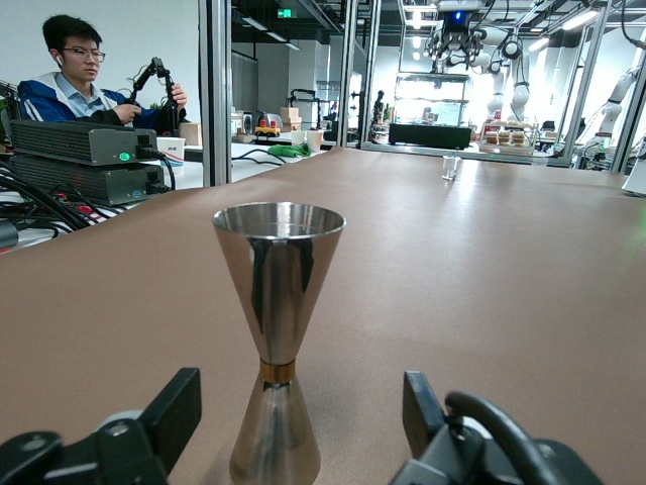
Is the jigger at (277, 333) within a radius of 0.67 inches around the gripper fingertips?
nope

